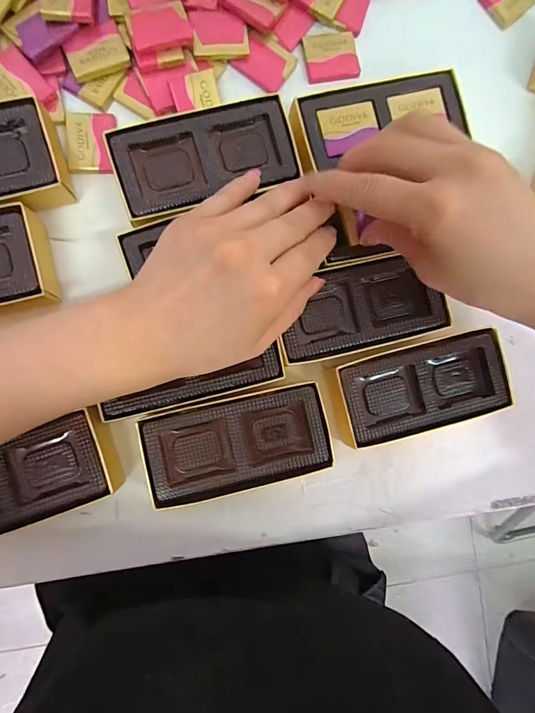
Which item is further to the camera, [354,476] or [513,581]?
[513,581]

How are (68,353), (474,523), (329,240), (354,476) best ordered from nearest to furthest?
(68,353) → (329,240) → (354,476) → (474,523)

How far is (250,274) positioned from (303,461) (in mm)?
128

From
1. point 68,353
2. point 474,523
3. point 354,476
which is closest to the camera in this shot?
point 68,353

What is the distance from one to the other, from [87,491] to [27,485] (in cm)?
3.4

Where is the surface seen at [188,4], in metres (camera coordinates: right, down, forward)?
(-0.054, -0.239, 0.267)

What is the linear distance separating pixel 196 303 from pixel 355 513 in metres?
0.190

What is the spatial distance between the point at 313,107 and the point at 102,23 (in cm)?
15.3

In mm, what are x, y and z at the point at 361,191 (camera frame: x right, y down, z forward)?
(49, -86, 205)

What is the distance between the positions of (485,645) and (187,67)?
137.6cm

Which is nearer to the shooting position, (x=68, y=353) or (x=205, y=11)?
(x=68, y=353)

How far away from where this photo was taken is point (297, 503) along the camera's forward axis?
0.277 meters

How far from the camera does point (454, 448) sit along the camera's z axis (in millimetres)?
290

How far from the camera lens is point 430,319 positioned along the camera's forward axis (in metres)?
0.261

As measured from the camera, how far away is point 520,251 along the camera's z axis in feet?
0.611

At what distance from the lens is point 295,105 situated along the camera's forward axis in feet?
0.842

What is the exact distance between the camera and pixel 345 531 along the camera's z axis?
0.280 metres

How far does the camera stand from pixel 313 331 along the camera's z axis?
0.261 metres

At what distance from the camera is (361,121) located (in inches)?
10.24

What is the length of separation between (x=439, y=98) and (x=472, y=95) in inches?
2.25

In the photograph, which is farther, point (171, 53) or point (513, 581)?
point (513, 581)

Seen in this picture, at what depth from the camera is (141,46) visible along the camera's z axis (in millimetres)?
259

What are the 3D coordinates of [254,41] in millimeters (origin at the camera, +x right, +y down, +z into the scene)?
(-9, -223, 279)
